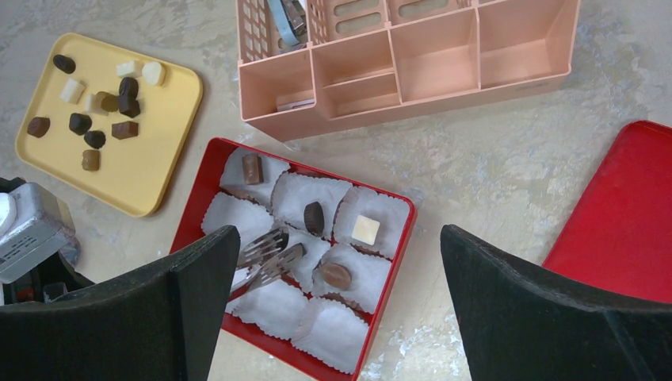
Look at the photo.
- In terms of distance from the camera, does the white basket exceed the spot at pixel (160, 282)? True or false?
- I don't see any white basket in this image.
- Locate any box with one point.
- (198, 208)
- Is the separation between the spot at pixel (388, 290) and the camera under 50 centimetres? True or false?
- true
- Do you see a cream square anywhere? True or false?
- true
